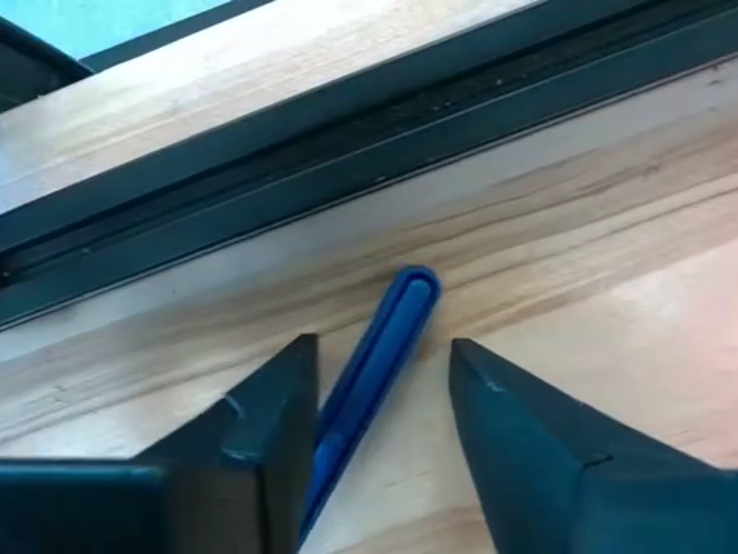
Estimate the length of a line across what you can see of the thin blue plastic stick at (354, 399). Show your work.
Physical span: about 1.0 cm
Endpoints: (333, 388), (376, 412)
Span in the image = sqrt((376 - 333)^2 + (412 - 388)^2) = 49 px
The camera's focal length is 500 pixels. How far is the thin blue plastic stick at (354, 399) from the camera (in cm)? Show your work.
Depth = focal length * physical span / span in the image = 500 * 1.0 / 49 = 10.2 cm
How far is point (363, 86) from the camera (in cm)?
8.2
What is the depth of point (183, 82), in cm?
9.1
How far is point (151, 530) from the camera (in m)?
0.035
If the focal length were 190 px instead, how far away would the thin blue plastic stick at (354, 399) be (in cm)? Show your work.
Depth = focal length * physical span / span in the image = 190 * 1.0 / 49 = 3.9 cm
